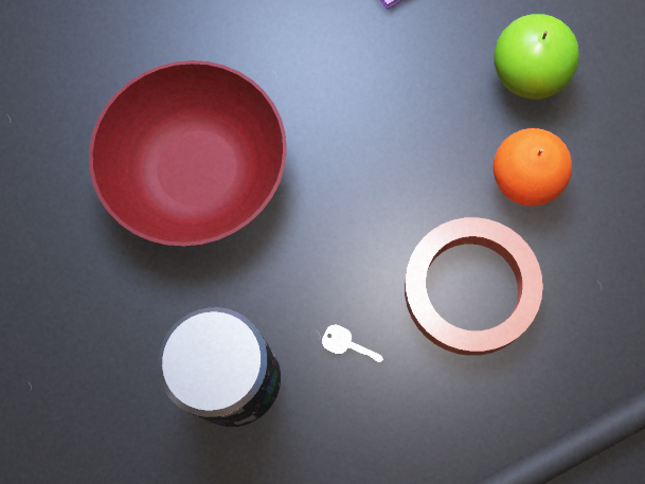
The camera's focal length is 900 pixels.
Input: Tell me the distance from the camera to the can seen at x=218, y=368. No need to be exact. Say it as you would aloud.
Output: Sixty-one centimetres.
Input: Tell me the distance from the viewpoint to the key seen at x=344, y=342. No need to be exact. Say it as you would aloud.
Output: Seventy-two centimetres.
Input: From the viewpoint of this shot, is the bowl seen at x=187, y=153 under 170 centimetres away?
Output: Yes.
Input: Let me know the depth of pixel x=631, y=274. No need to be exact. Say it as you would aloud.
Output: Seventy-two centimetres.
